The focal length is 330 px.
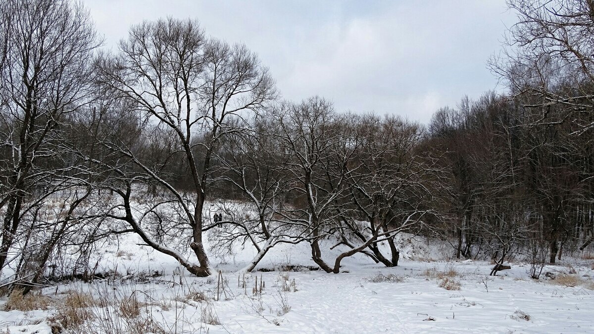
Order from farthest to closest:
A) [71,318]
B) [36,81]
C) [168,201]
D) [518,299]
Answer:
1. [168,201]
2. [36,81]
3. [518,299]
4. [71,318]

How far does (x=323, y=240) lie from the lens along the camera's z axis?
2097 centimetres

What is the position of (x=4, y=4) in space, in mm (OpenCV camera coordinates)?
(-7568, -4210, 8633)

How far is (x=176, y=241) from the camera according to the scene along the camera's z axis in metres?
19.3

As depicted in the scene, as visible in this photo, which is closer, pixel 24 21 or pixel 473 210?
pixel 24 21

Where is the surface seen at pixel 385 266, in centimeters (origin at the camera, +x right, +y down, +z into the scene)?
(470, 531, 1775)

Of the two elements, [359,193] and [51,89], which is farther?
[359,193]

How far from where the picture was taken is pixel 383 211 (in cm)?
1689

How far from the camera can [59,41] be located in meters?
9.43

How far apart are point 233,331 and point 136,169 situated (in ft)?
43.8

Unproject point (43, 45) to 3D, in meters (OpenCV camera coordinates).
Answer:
(-7.04, -3.39, 9.25)

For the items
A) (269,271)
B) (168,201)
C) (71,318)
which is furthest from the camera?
(269,271)

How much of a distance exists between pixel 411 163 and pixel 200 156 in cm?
1296

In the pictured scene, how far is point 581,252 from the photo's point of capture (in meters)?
22.1

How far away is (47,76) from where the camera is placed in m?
9.18

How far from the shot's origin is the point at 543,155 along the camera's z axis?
23.0m

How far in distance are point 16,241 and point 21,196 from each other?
3.75 feet

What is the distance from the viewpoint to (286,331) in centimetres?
485

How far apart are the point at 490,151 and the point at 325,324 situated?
24.6 metres

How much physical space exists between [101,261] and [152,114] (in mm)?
7994

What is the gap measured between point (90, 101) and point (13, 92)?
1885 mm

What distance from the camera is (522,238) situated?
15.8m

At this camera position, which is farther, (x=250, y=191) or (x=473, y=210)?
(x=473, y=210)
